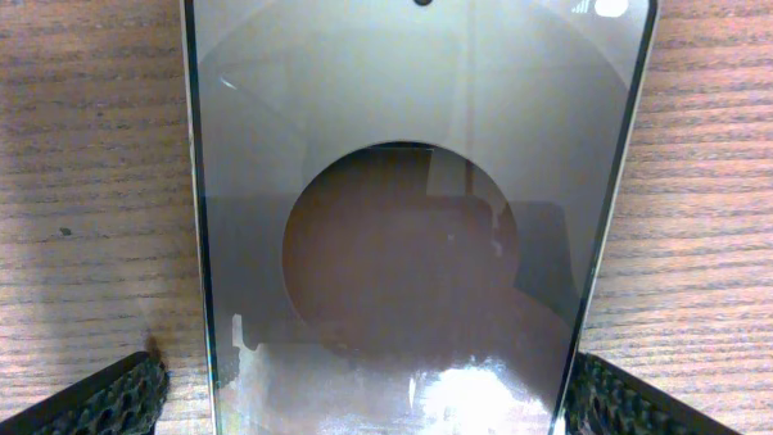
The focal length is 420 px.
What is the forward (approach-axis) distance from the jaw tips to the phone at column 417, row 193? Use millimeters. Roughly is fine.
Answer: 7 mm
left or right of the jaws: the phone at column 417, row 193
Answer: right
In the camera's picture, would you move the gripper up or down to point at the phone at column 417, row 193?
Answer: up
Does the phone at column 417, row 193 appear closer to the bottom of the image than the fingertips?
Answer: no
